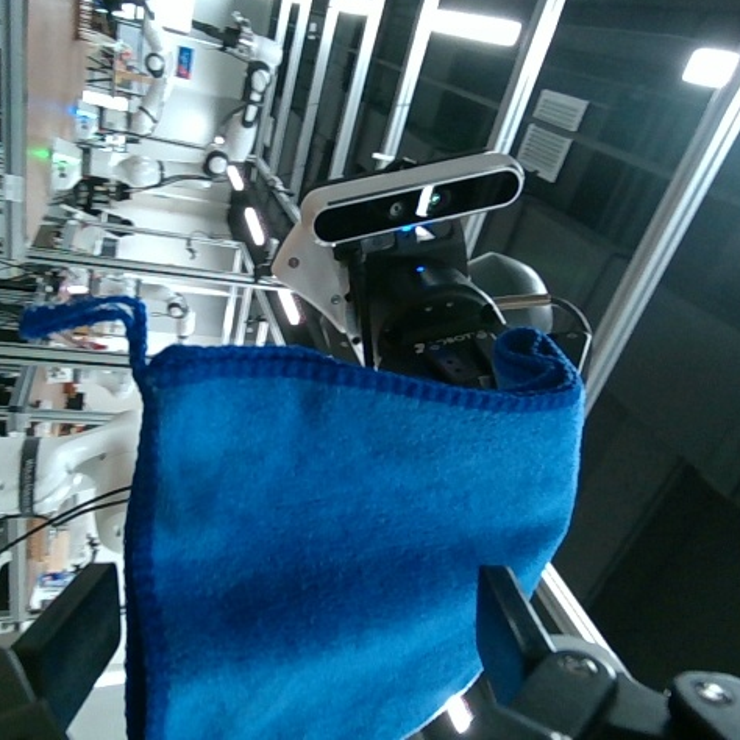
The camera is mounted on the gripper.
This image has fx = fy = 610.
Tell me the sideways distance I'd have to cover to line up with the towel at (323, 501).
right 7 mm

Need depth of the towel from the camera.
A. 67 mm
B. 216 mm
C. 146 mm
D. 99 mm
C.

